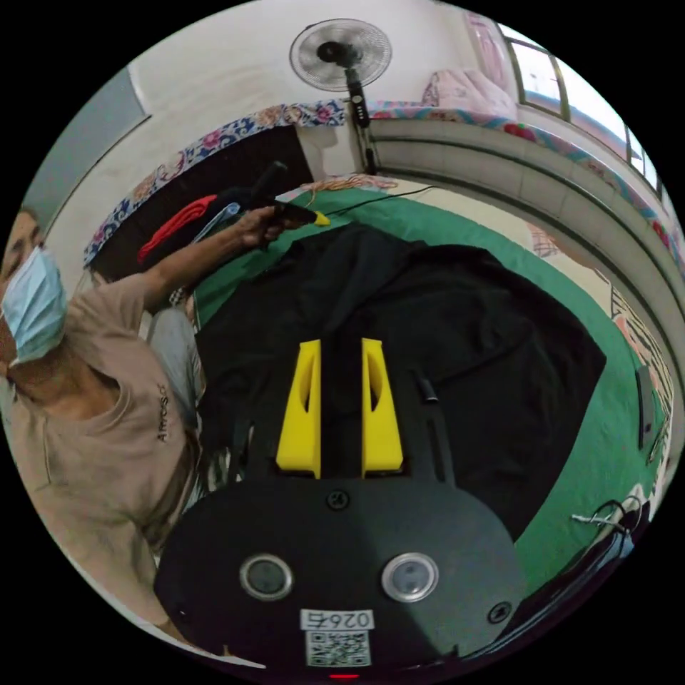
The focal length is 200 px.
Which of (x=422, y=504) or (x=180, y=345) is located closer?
(x=422, y=504)

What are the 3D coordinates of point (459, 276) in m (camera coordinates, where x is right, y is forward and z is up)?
(0.256, 0.377, 0.153)

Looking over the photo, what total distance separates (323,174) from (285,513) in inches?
66.19

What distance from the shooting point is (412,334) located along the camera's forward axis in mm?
345

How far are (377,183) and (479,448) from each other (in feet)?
3.63

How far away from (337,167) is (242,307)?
1508 millimetres

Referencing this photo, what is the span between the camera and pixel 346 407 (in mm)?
314

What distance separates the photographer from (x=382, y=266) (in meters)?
0.43

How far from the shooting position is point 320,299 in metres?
0.42

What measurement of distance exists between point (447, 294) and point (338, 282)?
0.23 m

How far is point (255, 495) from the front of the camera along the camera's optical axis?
0.144ft

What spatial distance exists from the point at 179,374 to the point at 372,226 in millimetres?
744

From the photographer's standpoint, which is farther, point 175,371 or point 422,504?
point 175,371

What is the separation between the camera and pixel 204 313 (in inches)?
22.26

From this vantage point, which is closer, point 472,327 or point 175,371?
point 472,327

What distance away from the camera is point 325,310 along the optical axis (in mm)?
404

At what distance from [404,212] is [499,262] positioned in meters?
0.37

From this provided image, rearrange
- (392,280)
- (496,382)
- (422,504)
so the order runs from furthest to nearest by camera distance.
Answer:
1. (392,280)
2. (496,382)
3. (422,504)

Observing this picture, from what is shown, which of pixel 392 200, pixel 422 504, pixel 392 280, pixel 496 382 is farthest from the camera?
pixel 392 200

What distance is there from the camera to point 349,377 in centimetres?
33.9

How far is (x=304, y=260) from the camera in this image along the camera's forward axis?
505mm

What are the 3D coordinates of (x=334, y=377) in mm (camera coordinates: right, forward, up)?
(-15, 344, -54)

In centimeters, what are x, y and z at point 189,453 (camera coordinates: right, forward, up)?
(-40.4, 39.0, -28.1)
